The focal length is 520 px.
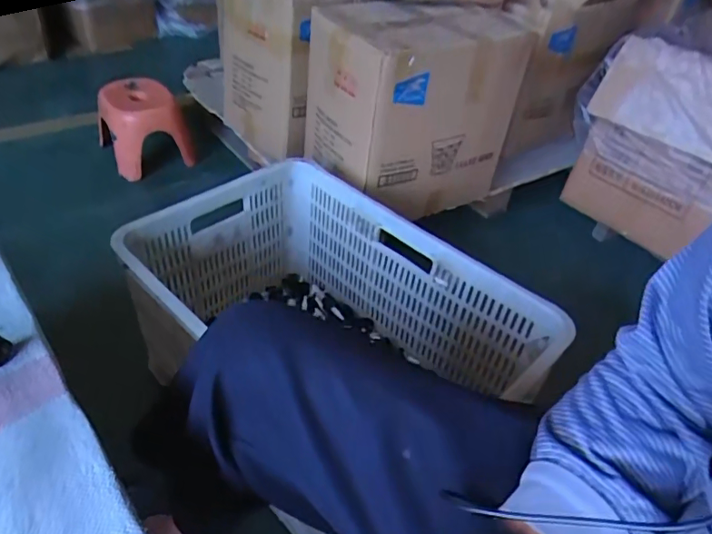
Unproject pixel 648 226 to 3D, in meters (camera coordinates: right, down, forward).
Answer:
(0.715, -0.099, 1.327)

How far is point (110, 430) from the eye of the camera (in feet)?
2.283

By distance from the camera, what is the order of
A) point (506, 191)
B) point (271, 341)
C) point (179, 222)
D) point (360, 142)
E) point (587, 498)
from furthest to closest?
point (506, 191) → point (360, 142) → point (179, 222) → point (271, 341) → point (587, 498)

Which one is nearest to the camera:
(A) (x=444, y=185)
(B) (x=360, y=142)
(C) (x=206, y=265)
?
(C) (x=206, y=265)

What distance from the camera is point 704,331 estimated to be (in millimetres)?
352

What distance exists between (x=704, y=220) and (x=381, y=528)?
116.7 cm

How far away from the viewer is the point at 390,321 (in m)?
1.064

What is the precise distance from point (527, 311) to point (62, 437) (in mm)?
642

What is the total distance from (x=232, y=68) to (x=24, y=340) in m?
1.272

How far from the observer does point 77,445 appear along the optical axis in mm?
435

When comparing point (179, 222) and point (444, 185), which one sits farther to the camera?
point (444, 185)

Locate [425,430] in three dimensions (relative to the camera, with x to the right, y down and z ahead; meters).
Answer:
(0.054, 0.130, 0.416)

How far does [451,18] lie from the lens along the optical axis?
1241 millimetres

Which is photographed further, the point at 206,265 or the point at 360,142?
the point at 360,142

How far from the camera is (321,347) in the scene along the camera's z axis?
0.466 m

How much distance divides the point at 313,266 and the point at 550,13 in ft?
2.732

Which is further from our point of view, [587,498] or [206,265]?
[206,265]

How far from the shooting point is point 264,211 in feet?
3.643

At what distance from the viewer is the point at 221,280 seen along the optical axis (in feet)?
3.619

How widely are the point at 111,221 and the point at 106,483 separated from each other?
125.5 cm

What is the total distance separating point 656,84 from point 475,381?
73.0 cm

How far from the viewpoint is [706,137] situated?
105.9 cm

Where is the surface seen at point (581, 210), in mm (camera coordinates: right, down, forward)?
(621, -157, 1482)
